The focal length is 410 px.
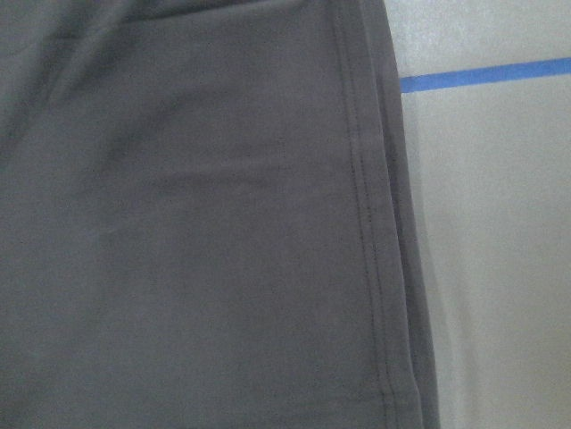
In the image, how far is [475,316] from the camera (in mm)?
244

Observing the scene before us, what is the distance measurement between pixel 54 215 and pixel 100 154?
0.175 ft

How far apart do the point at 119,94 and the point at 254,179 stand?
0.374ft

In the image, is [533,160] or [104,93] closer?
[533,160]

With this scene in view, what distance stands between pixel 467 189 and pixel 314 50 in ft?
0.427

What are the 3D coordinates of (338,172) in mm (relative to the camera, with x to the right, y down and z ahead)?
(33, -25, 258)

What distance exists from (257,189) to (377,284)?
9.6cm

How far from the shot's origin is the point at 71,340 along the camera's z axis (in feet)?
0.904

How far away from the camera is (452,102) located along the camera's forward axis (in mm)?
256

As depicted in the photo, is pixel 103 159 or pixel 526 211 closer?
pixel 526 211

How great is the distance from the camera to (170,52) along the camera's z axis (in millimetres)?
283

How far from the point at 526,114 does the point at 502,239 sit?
7.7 cm

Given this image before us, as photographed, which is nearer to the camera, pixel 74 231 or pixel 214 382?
pixel 214 382

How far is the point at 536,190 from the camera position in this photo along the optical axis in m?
0.245

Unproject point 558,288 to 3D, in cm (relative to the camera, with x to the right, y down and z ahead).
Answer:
(15.8, 4.4, 23.9)

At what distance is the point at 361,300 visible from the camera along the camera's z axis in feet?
0.821

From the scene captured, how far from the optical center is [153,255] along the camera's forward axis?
0.894 feet

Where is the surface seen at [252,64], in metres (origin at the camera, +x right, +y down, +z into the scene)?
(-0.022, -0.098, 0.273)

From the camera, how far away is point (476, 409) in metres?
0.240

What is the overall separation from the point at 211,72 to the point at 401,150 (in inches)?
5.33

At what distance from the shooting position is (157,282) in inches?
10.65
